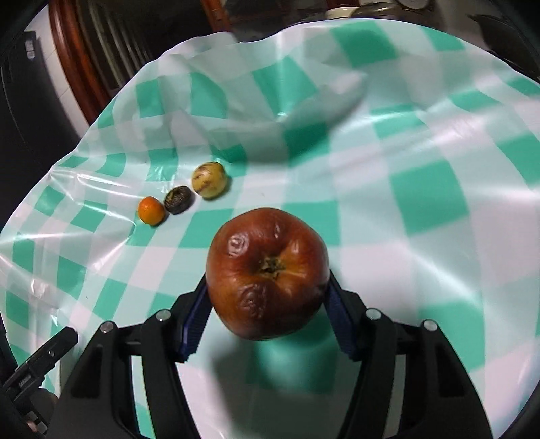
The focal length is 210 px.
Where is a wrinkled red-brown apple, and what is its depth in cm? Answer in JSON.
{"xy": [267, 273], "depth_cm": 9.1}
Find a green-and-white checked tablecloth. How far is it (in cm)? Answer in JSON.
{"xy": [422, 209], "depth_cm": 12.7}
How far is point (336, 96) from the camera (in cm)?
18.5
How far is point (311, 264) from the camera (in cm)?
9.4
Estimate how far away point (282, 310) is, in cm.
8.3
